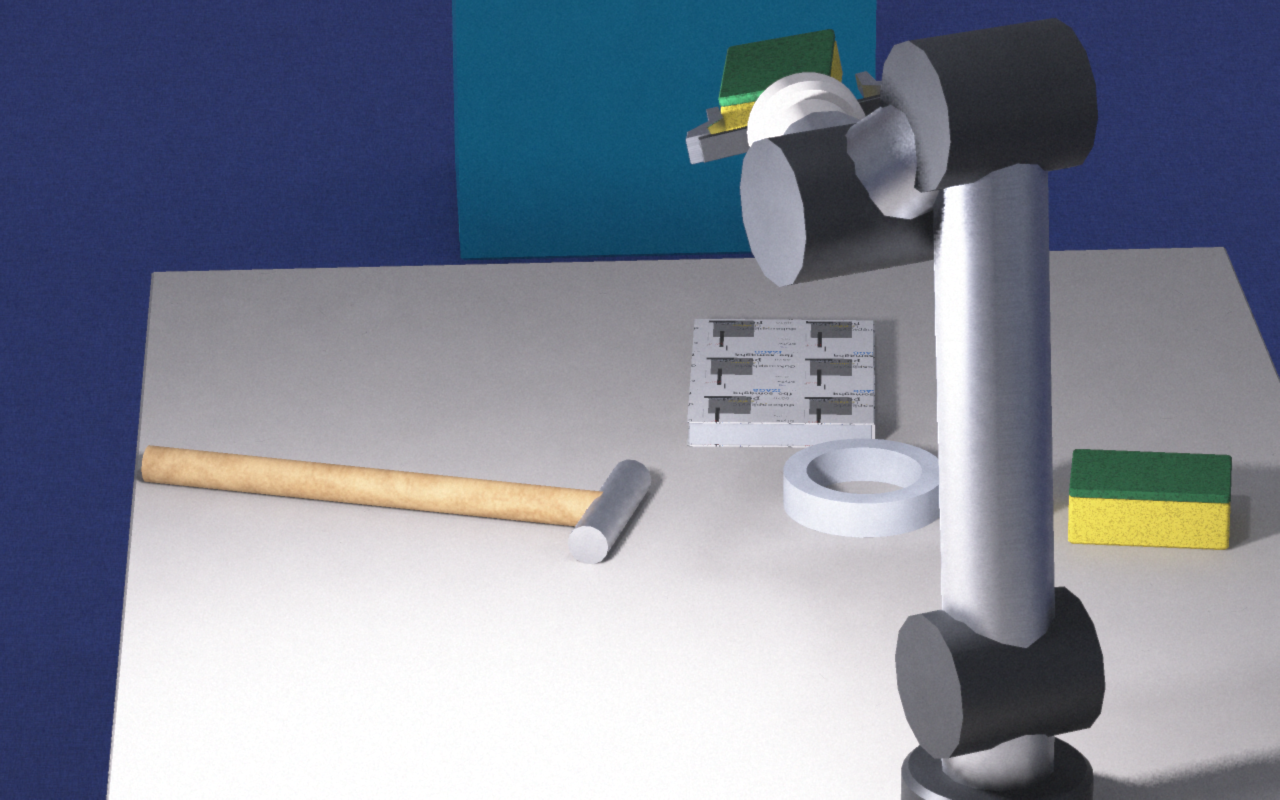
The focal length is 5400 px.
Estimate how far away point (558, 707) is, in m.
3.278
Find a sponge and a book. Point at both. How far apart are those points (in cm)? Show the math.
Sponge: at (1150, 499), depth: about 347.4 cm
Book: at (781, 382), depth: about 369.9 cm
Difference in the image plane: about 24.4 cm
Depth difference = 369.9 - 347.4 = 22.5 cm
Total distance = sqrt(difference in the image plane^2 + depth difference^2) = sqrt(24.4^2 + 22.5^2) = 33.2 cm
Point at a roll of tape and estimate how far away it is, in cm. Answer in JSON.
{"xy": [862, 508], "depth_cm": 349.8}
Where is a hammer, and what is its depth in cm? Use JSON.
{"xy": [417, 491], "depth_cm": 353.1}
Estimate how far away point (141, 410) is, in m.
3.707
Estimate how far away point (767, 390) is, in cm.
368.6
